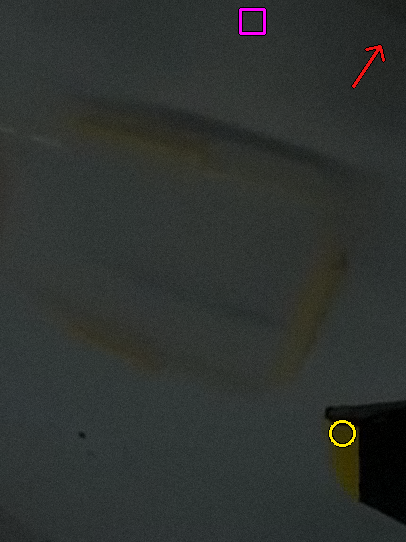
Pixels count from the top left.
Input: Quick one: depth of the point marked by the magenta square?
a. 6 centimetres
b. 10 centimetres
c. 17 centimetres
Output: c
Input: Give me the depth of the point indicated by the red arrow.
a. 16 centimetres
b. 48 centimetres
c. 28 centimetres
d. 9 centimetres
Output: a
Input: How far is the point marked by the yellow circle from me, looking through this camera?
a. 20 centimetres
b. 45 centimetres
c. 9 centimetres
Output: c
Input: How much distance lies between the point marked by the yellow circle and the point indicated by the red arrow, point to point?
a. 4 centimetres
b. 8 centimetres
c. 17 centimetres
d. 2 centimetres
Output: c
